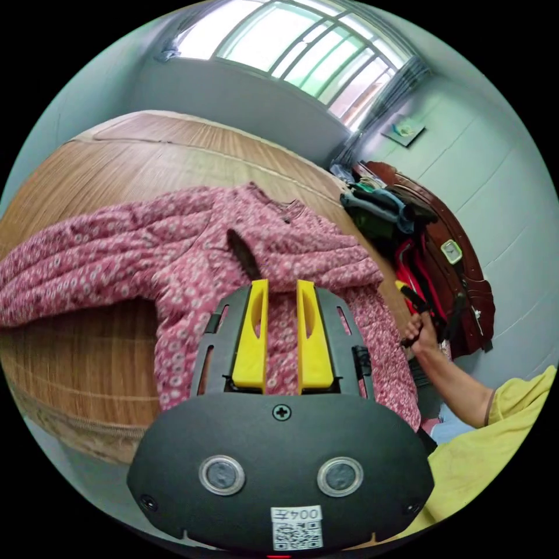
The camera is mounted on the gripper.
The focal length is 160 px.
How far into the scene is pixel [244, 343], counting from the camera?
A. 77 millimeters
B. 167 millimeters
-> A
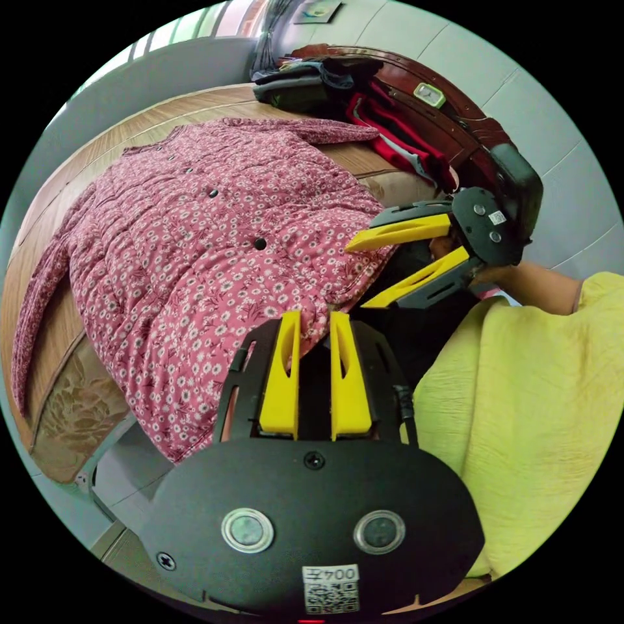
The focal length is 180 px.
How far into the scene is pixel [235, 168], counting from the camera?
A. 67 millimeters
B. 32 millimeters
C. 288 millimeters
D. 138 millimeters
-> C
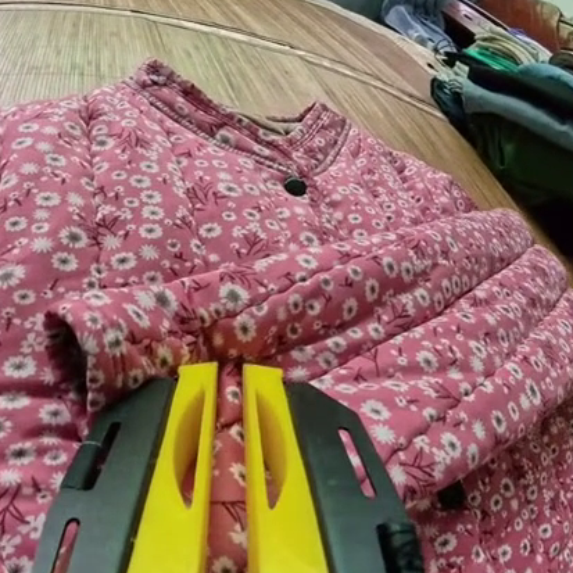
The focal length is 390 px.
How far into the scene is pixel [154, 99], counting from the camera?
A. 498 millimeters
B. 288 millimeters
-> B
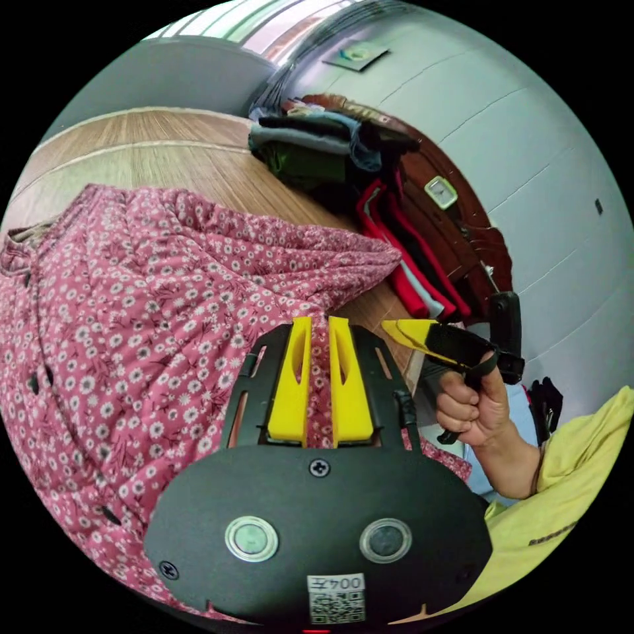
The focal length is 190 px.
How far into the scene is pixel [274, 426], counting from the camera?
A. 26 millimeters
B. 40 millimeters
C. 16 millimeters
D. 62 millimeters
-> D
